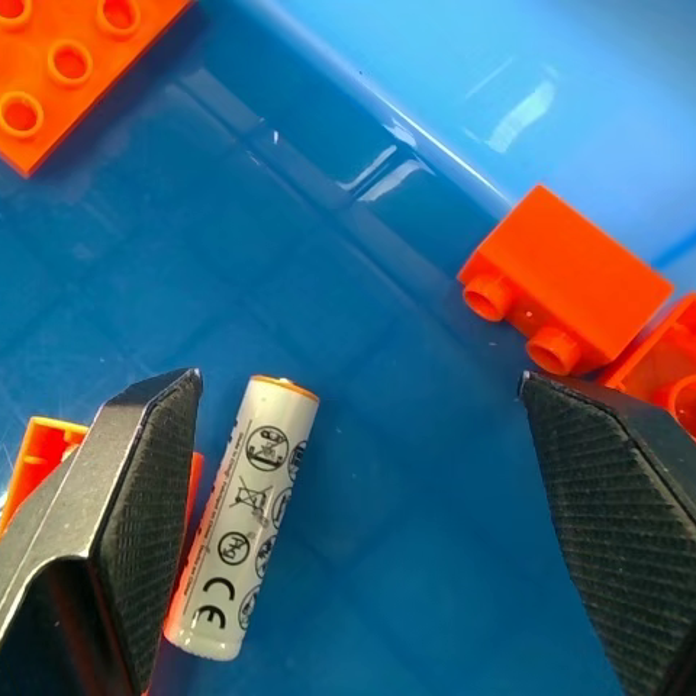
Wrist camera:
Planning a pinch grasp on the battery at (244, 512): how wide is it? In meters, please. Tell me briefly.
The real-world width of the battery at (244, 512) is close to 0.014 meters.
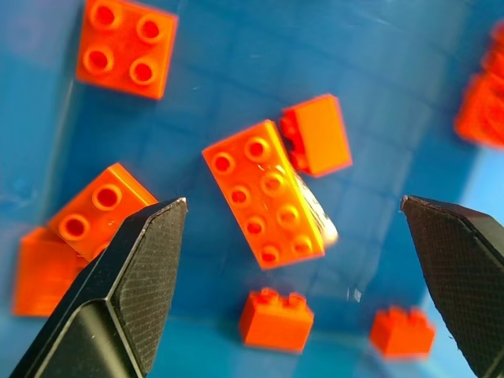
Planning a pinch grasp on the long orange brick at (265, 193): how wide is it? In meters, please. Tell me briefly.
The real-world width of the long orange brick at (265, 193) is close to 0.033 meters.
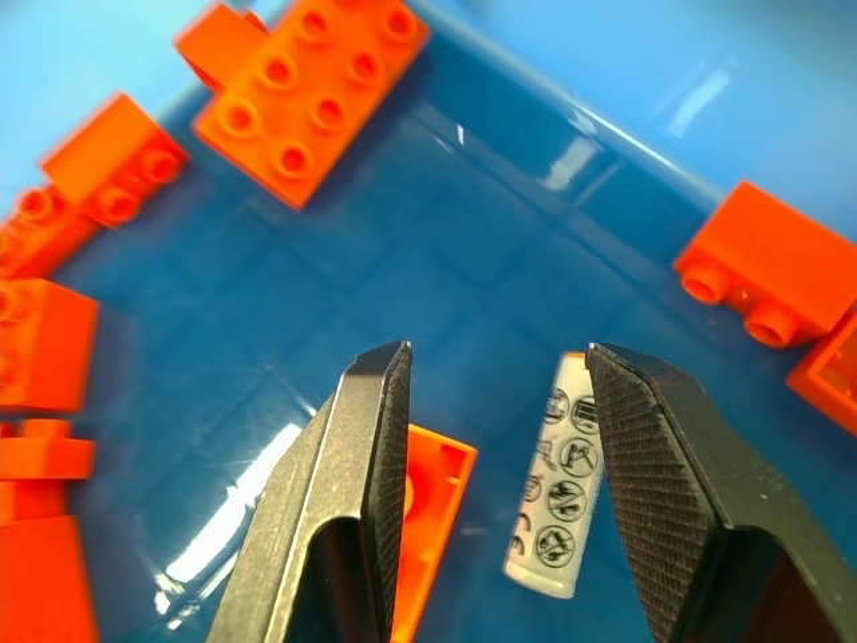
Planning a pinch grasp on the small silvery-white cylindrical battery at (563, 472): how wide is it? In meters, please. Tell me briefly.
The real-world width of the small silvery-white cylindrical battery at (563, 472) is close to 0.014 meters.
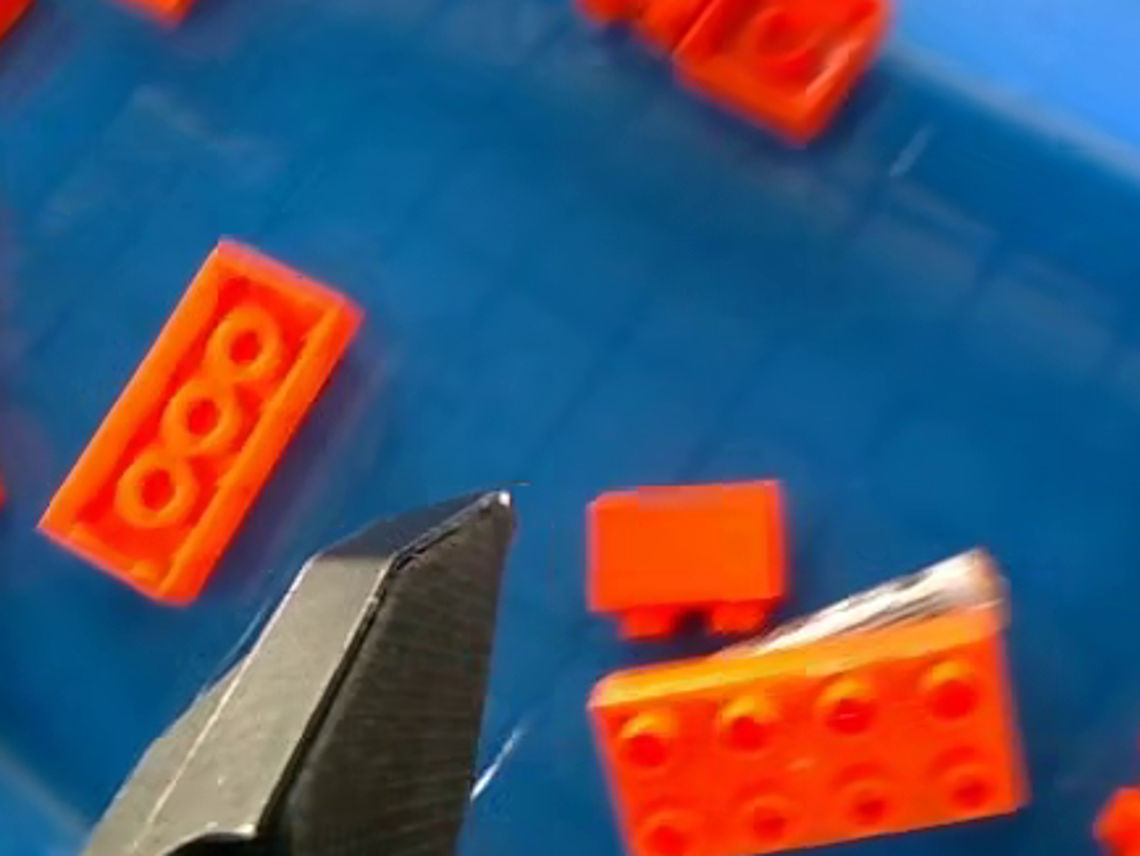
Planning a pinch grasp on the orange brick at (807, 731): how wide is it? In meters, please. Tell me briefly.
The real-world width of the orange brick at (807, 731) is close to 0.027 meters.
